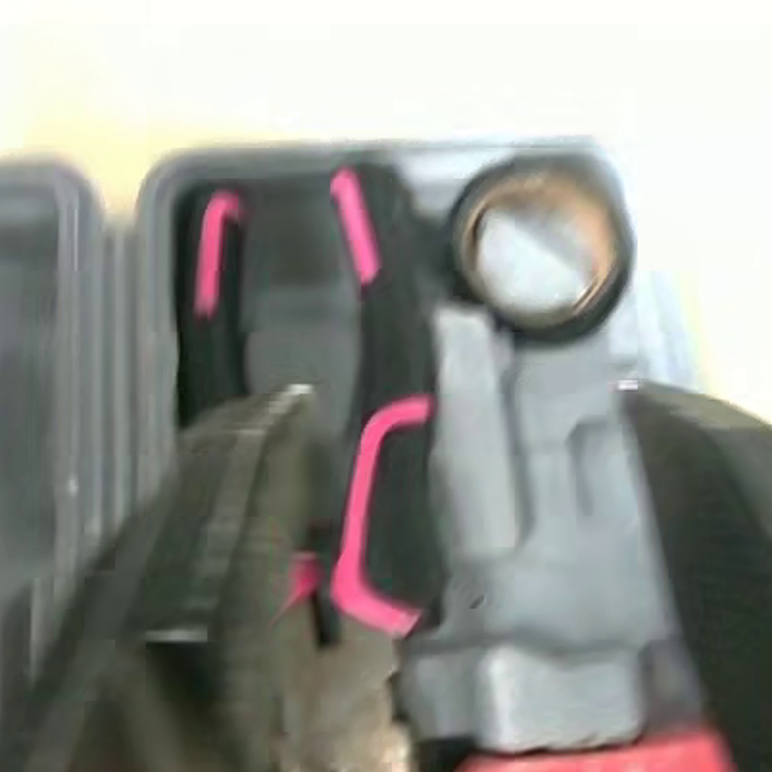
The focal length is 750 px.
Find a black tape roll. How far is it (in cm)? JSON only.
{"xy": [548, 191], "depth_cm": 17.8}
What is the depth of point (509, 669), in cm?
15.0
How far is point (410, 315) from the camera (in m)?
0.14
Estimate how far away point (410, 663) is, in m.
0.15
